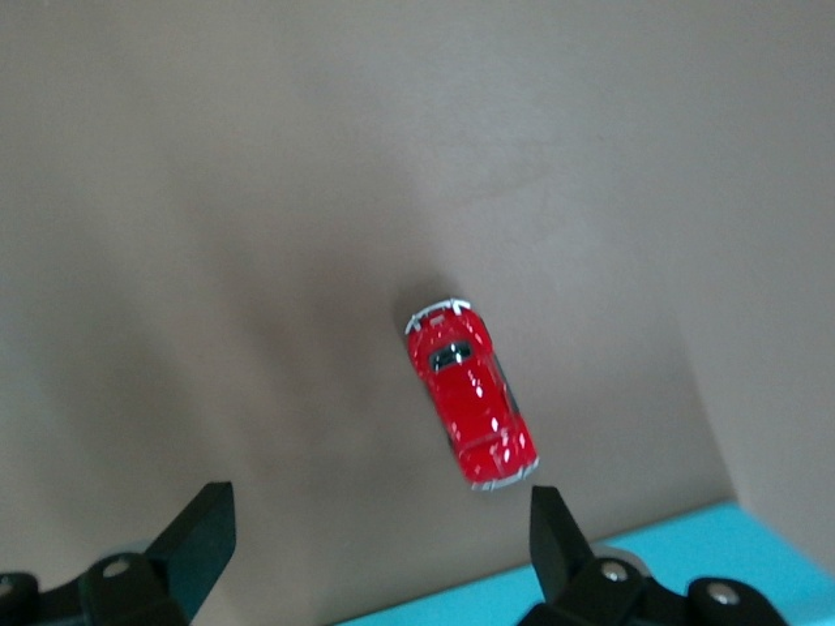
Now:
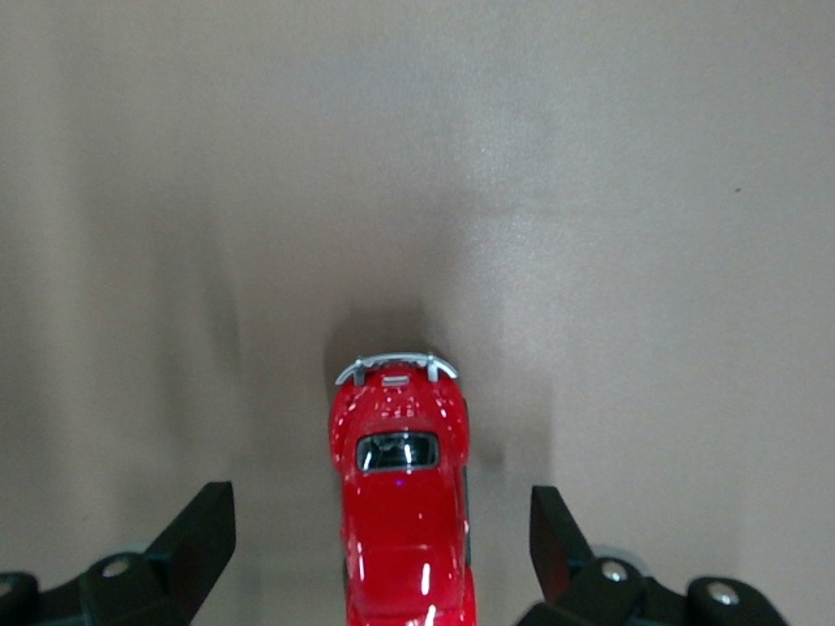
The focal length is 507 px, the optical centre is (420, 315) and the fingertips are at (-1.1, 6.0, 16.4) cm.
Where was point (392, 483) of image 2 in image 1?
[453, 373]
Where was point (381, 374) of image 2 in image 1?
[428, 319]
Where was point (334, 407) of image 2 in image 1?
[409, 347]
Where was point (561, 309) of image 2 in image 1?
[521, 249]
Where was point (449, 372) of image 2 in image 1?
[465, 305]
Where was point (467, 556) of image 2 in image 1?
[512, 404]
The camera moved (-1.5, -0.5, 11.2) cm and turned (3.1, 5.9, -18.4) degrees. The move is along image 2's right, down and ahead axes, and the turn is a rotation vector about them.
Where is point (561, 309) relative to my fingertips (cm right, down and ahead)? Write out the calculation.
Same point in image 1: (521, 249)
Lens distortion: small
Corrected for the turn = (521, 249) rotated by (-3.1, -5.9, 18.4) degrees = (479, 303)
Shift in x = 479 - 561 = -82 px
Pixels from centre = 479 - 420 = 59 px
Depth = (focal length * move right - pixels from centre * move ahead) / shift = (507 * (-1.5) - 59 * 11.2) / (-82) = (-760.5 - 660.8) / (-82) = -1421.3 / (-82) = 17.3 cm
Right of the camera = (x - centre x) * depth / focal length = (561 - 420) * 17.3 / 507 = 4.8 cm
Down from the camera = (y - centre y) * depth / focal length = (309 - 315) * 17.3 / 507 = -0.2 cm
Offset = (right, down, depth) - fingertips = (4.8, -0.2, 17.3) - (-1.1, 6.0, 16.4) = (5.9, -6.2, 0.9) cm
Between the fingers? no
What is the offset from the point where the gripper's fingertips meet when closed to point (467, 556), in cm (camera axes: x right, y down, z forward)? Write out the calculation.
Same point in image 1: (512, 404)
Lens distortion: small
Corrected for the turn = (512, 404) rotated by (-3.1, -5.9, 18.4) degrees = (423, 447)
Shift in y = 447 - 556 = -109 px
Pixels from centre = 447 - 315 = 132 px
Depth = (focal length * move down - pixels from centre * move ahead) / shift = (507 * (-0.5) - 132 * 11.2) / (-109) = (-253.5 - 1478.4) / (-109) = -1731.9 / (-109) = 15.9 cm
Right of the camera = (x - centre x) * depth / focal length = (467 - 420) * 15.9 / 507 = 1.5 cm
Down from the camera = (y - centre y) * depth / focal length = (556 - 315) * 15.9 / 507 = 7.6 cm
Offset = (right, down, depth) - fingertips = (1.5, 7.6, 15.9) - (-1.1, 6.0, 16.4) = (2.6, 1.6, -0.5) cm
Between the fingers? maybe
